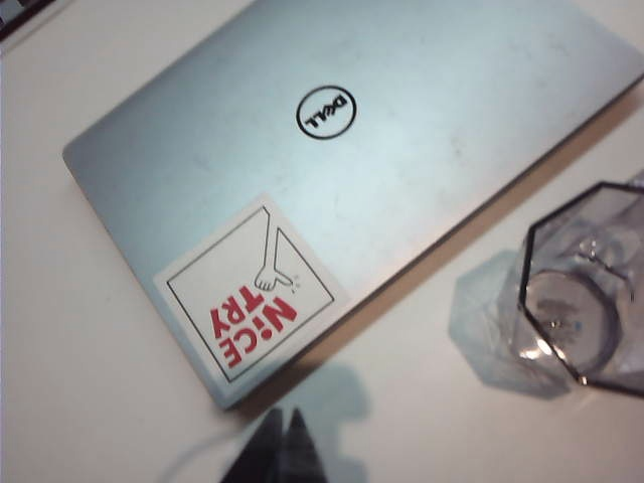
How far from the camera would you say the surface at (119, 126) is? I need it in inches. 12.8 inches
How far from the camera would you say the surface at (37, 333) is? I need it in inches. 12.4 inches
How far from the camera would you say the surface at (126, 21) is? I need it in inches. 15.1 inches
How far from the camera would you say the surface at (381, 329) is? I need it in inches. 10.7 inches
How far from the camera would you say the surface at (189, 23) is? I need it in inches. 14.6 inches
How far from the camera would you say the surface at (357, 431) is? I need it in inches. 10.2 inches
